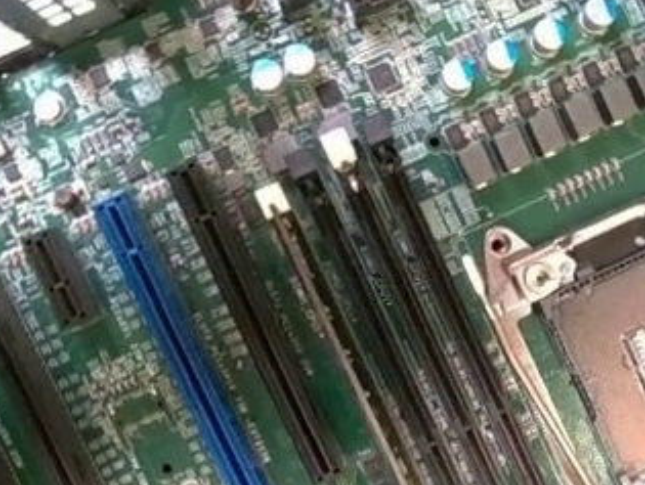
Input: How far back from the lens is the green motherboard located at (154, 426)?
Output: 21.8 centimetres
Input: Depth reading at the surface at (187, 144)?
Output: 22.1 centimetres
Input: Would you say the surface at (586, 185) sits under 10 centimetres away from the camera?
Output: no
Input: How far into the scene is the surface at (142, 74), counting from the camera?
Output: 22.2 centimetres
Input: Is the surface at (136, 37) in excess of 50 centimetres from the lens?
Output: no
